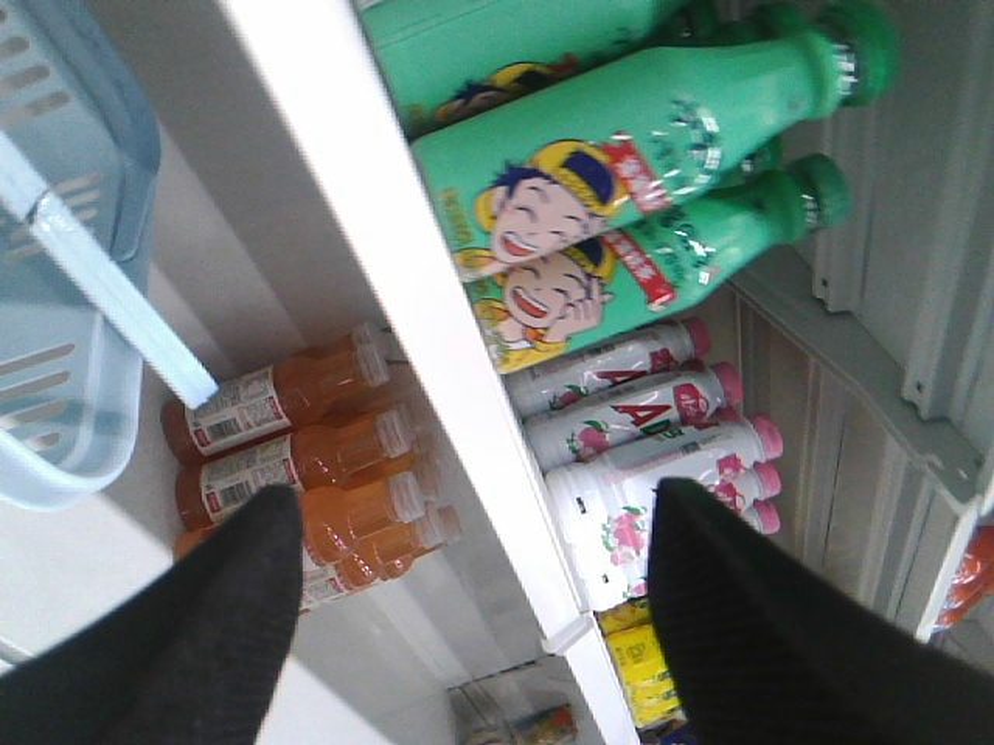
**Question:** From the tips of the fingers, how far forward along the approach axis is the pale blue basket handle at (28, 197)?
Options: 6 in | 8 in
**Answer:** 6 in

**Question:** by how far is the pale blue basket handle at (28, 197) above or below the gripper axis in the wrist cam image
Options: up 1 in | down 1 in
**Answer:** up 1 in

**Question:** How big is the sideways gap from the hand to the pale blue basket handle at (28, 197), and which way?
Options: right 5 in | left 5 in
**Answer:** left 5 in

